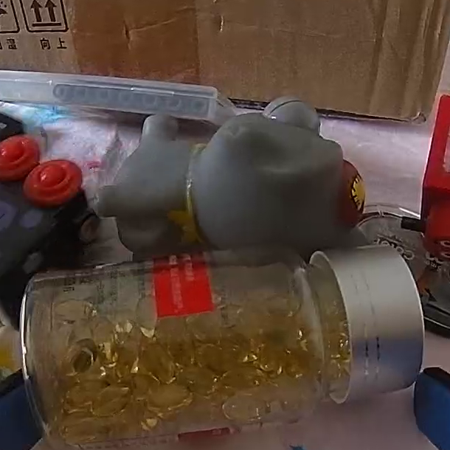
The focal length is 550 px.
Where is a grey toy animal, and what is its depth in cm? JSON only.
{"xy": [268, 180], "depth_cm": 13.4}
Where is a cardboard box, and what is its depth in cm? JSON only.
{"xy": [330, 4], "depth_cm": 18.5}
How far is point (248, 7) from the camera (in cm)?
19.2
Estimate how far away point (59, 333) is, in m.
0.12
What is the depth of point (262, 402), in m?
0.12
